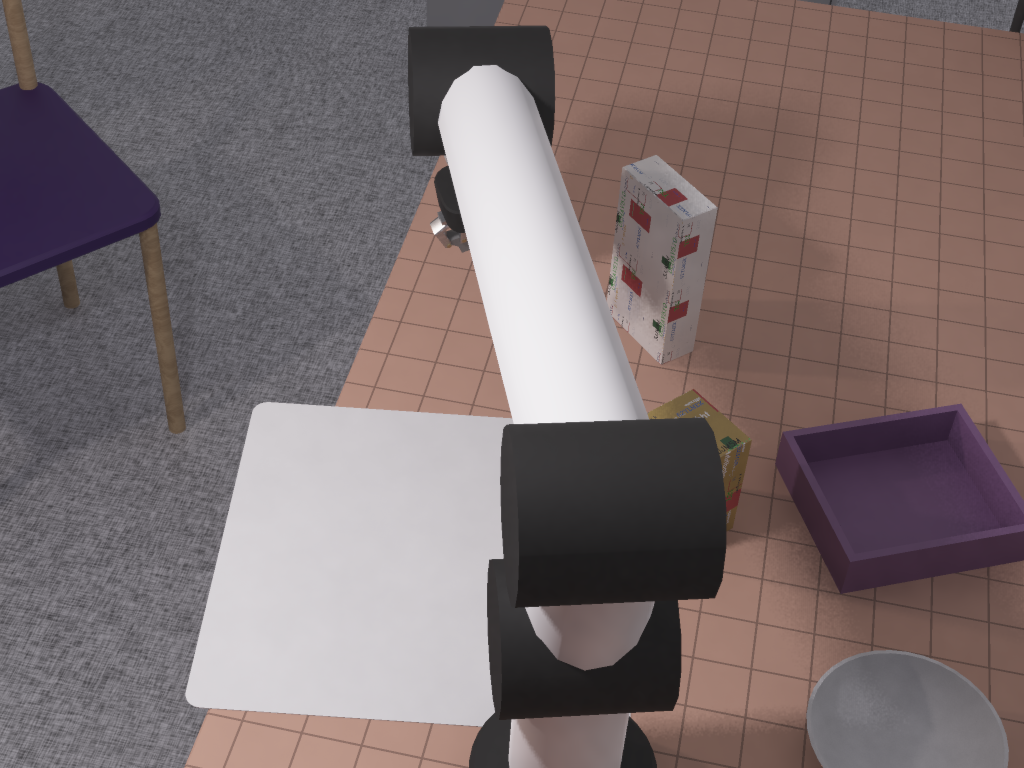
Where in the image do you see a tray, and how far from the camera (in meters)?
(902, 497), 1.398 meters

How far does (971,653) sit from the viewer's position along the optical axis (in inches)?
50.45

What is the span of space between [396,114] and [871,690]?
2.26 m

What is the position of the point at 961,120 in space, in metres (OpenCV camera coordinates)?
(0.526, -0.308, 1.835)

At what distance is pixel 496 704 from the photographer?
1029 mm

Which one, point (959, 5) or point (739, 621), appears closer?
point (739, 621)

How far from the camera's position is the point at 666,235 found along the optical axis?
142.0cm

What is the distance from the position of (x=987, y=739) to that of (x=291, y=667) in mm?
540

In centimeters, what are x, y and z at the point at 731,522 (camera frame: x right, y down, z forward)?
(19.0, 12.0, 135.6)

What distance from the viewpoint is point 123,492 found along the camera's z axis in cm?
249.4

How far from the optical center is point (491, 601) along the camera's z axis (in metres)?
1.04

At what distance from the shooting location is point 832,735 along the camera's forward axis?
1.21 metres

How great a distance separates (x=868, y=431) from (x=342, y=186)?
1852 mm

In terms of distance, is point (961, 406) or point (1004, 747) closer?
point (1004, 747)

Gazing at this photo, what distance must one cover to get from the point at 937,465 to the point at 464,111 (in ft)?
1.82

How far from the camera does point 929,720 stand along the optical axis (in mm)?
1225

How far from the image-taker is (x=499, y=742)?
115.9 cm

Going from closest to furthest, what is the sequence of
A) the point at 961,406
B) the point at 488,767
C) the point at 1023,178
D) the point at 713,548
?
the point at 713,548 < the point at 488,767 < the point at 961,406 < the point at 1023,178
